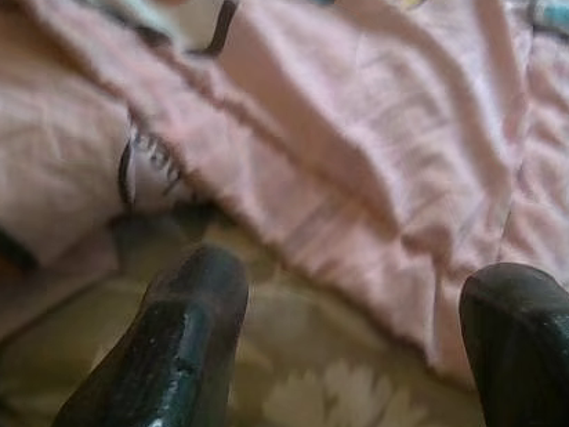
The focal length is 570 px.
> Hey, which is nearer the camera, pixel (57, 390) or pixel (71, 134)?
pixel (71, 134)
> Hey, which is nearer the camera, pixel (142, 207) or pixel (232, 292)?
pixel (232, 292)
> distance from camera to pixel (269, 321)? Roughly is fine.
0.30m
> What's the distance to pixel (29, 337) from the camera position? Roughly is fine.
0.31m
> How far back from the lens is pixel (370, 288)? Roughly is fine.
0.30m
